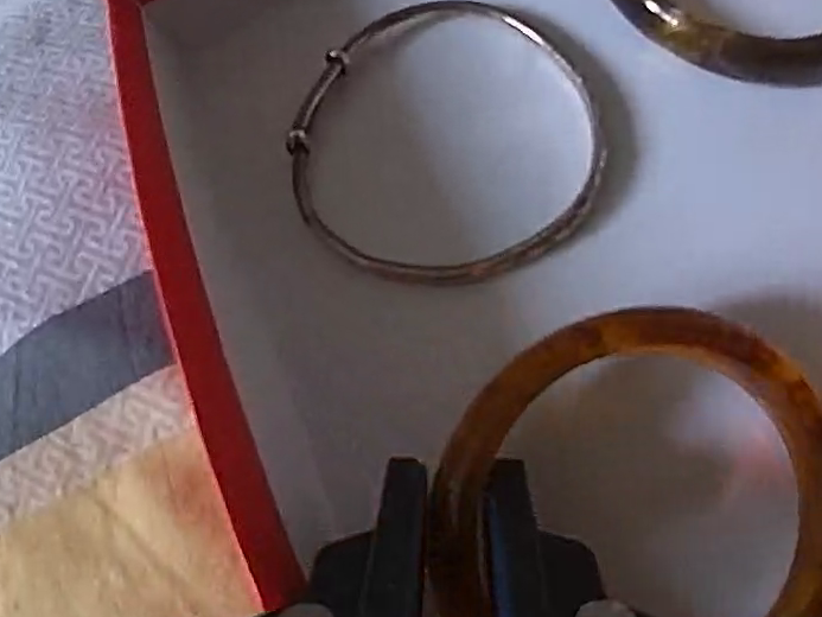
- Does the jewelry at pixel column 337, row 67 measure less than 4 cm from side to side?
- No.
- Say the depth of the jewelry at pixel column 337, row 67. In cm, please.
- Depth: 16.1 cm.
